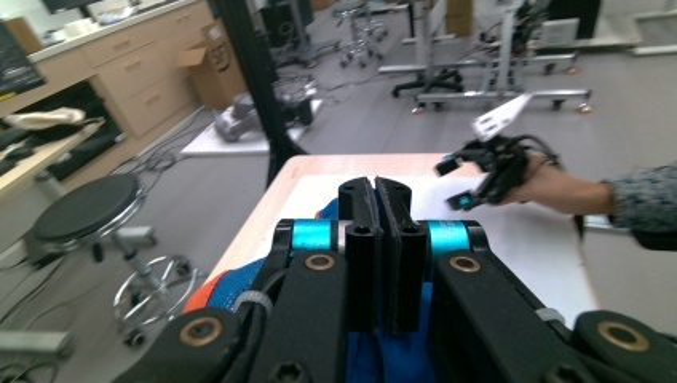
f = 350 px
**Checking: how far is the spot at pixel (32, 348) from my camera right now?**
The spot at pixel (32, 348) sits about 1.27 m away.

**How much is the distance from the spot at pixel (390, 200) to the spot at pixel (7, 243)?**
~2.00 m

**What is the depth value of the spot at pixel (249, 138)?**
Estimated at 2.35 m.

